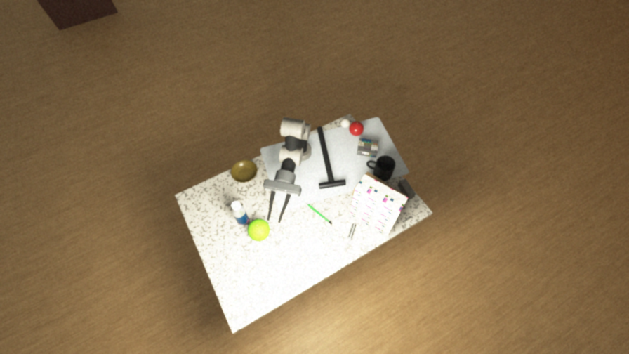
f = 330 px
Q1. I want to know how far the bowl at (243, 171) is from the camera. Answer in a sentence.
A1. Along the camera's viewing axis, the bowl at (243, 171) is 1.39 m out.

Q2. which of the surface at (26, 249) and the bottle at (239, 213) does the camera see from farther away
Answer in a sentence.
A2. Seen from the camera, of the surface at (26, 249) and the bottle at (239, 213) the further one is the surface at (26, 249).

Q3. how far behind the box at (367, 147), depth-wise, is the surface at (252, 152)? Answer in a sentence.
A3. Behind the box at (367, 147), at a greater camera distance, sits the surface at (252, 152), by 0.80 m.

Q4. If you measured straight from the box at (367, 147) to the surface at (246, 168) with a ruler, what would you get? Reply in plain English.
A4. Straight-line distance, the box at (367, 147) to the surface at (246, 168): 0.52 m.

Q5. How far back from the lens is the mug at (384, 165)? Answer in a sentence.
A5. The distance from the camera to the mug at (384, 165) is 1.40 m.

Q6. What's the depth to the surface at (17, 233)? Answer in a sentence.
A6. Along the camera's viewing axis, the surface at (17, 233) is 1.92 m out.

